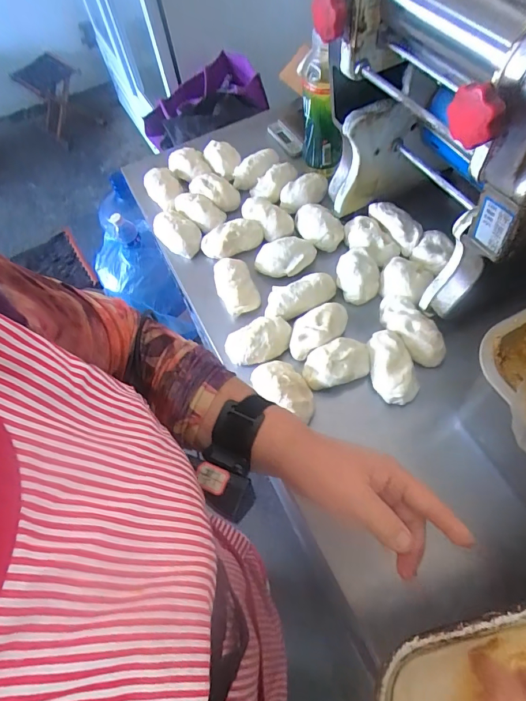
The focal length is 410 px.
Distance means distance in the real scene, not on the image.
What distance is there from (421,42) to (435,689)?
1.751 ft

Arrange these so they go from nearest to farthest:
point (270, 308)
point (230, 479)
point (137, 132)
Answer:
point (230, 479) < point (270, 308) < point (137, 132)

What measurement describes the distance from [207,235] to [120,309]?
0.339 meters

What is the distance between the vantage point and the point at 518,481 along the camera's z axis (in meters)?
0.464

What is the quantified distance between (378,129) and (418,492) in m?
0.473

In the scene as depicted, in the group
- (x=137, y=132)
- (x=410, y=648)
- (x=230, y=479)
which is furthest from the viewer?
(x=137, y=132)

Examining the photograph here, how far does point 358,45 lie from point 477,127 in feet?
0.704

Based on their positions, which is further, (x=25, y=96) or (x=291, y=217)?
(x=25, y=96)

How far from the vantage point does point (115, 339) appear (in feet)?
1.106

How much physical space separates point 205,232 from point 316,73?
284 mm

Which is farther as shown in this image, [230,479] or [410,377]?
[410,377]

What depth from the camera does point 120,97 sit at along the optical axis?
1.996 meters

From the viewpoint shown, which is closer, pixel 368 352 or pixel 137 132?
pixel 368 352

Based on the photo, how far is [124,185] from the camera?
1.335 metres

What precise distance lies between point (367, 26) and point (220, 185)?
325mm

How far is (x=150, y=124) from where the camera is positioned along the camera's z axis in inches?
44.61

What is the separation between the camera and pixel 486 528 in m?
0.510

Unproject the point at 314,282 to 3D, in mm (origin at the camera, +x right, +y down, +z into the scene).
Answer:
(75, -100, 604)

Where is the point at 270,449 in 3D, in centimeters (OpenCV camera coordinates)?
(0.6, 7.7, 32.2)

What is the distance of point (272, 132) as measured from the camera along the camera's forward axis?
0.804 m

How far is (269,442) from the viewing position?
32.3 cm

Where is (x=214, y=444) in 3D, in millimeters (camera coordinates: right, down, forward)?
(-40, 79, 346)

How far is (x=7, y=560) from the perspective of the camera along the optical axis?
162mm
